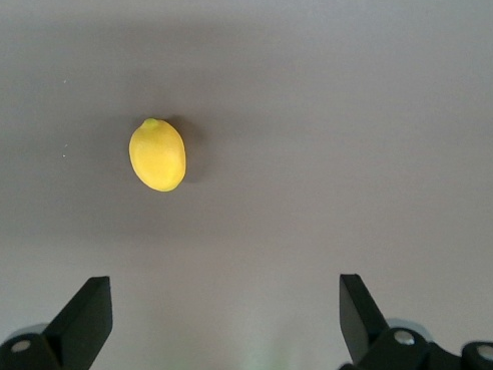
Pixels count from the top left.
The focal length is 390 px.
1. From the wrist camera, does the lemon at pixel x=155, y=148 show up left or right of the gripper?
left
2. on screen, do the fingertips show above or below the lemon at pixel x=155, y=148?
below
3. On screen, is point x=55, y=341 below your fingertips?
yes
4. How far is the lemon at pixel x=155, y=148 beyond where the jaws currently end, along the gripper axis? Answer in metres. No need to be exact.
0.28
